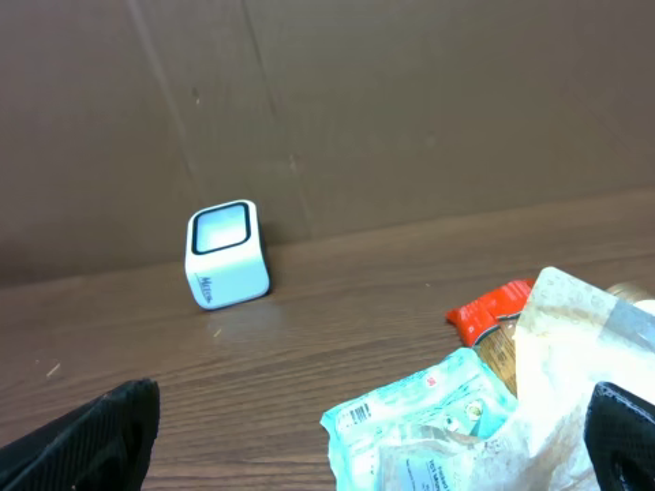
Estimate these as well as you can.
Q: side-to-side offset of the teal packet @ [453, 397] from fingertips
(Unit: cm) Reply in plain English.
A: The arm's lateral step to align the jaws with the teal packet @ [453, 397] is 5.5 cm right.
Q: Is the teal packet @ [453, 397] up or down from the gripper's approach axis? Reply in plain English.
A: In the gripper's frame, pointing straight at the teal packet @ [453, 397] requires the gripper to move down.
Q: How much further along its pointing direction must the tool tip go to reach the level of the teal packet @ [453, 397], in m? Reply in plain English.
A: Depth-wise, along the approach, the teal packet @ [453, 397] lies in front of the fingers by 0.154 m.
